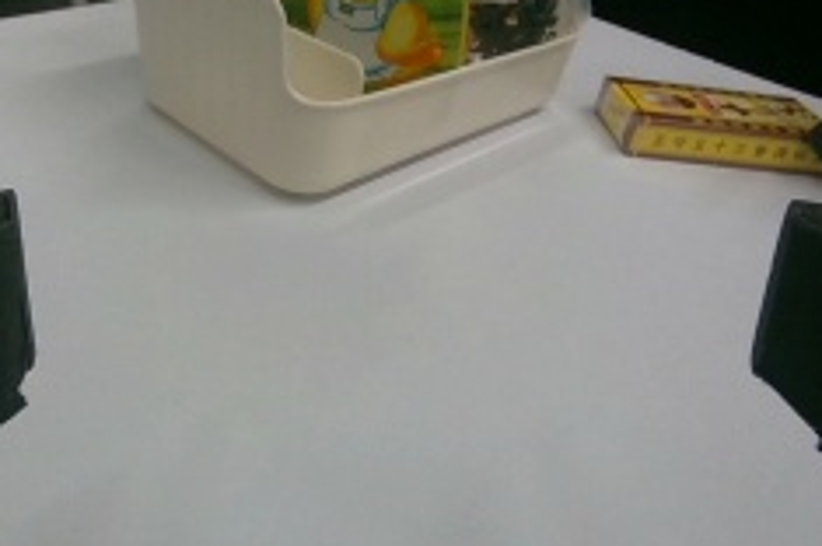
(1) Poking the small yellow box at 736,127 so it moves away from the image's vertical centre line: left or right side?
Solution: left
(2) Would tapping the small yellow box at 736,127 from the left move it closer to the middle of the image?
Solution: no
